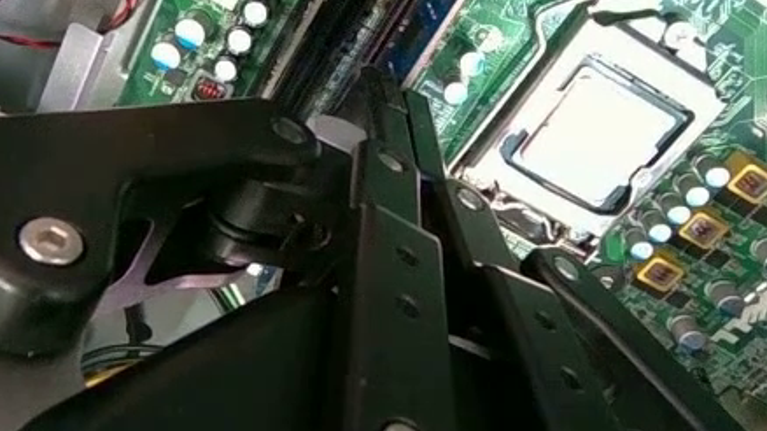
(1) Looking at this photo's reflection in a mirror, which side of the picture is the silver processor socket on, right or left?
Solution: Left.
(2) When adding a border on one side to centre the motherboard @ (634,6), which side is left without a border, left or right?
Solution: Left.
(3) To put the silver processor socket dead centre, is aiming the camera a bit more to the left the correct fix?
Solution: No.
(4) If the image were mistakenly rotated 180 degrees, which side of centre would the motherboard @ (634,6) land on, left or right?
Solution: Left.
